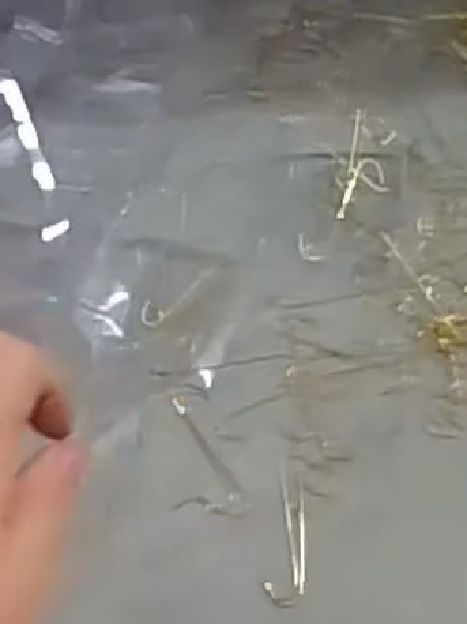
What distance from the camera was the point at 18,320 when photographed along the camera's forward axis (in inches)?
18.58

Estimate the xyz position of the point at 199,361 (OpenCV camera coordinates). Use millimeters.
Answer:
(-15, 22, 463)

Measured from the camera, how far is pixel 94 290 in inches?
19.01

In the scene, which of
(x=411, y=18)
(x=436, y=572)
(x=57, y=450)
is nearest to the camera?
(x=57, y=450)

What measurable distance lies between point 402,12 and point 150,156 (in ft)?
0.556

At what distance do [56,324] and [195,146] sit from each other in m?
0.122

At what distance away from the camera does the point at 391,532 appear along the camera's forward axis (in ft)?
1.319

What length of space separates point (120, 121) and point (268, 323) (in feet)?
0.458

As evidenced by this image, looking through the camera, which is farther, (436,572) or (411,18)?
(411,18)

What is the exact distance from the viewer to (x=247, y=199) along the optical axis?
0.513 m

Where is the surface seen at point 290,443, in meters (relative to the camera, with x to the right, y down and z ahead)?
(0.023, 0.054, 0.433)

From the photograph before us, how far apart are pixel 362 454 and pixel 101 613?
0.122 meters

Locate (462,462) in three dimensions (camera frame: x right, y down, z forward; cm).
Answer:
(9.2, 6.0, 41.5)

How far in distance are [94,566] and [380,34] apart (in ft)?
1.075

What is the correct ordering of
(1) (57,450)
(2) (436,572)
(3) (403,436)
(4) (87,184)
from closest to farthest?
(1) (57,450)
(2) (436,572)
(3) (403,436)
(4) (87,184)

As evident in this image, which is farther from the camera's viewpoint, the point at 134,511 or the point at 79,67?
the point at 79,67

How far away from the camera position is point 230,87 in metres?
0.561

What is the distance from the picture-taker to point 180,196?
513 millimetres

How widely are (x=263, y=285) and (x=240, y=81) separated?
13.4 centimetres

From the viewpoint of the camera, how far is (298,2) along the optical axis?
602 millimetres

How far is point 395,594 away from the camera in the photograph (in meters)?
0.385

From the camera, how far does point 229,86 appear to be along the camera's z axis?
56.2 centimetres
